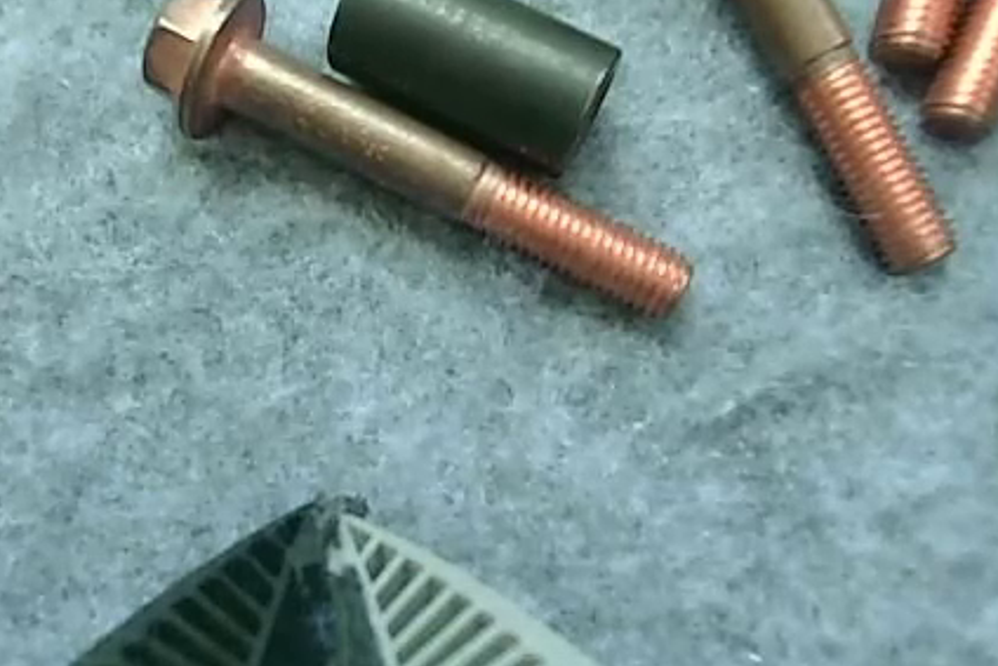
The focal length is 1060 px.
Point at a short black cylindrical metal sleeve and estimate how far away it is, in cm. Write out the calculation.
Location: (448, 50)
Edge pixels: (341, 0), (595, 118)
Span in pixels = √((595 - 341)² + (118 - 0)²) = 280 px
Actual span ≈ 3.5 cm
Distance = focal length × actual span / span in pixels = 1060 × 3.5 / 280 = 13.2 cm
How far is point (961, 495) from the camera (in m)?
0.135
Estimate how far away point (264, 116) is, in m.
0.139
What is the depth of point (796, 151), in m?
0.141
